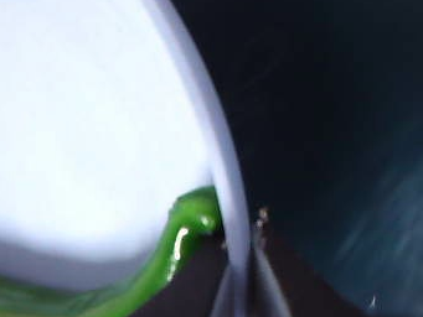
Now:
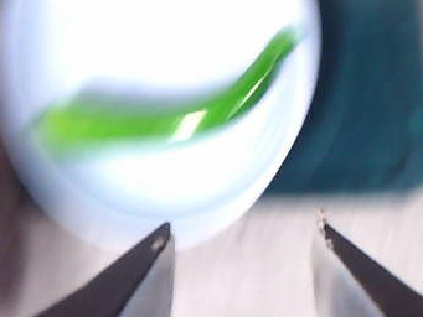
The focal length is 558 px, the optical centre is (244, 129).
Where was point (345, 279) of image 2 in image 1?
on the gripper
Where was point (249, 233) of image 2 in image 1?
out of view
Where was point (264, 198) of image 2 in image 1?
out of view
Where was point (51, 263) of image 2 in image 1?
out of view
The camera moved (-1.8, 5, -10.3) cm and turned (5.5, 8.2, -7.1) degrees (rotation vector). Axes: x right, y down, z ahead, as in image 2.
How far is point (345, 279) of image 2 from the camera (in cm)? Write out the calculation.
Match in image 1: it moves with the camera, so can't triangulate
Depth ≈ 10.3 cm
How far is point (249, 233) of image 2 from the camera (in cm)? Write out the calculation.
Match in image 1: out of view, so can't triangulate
Depth ≈ 30.2 cm
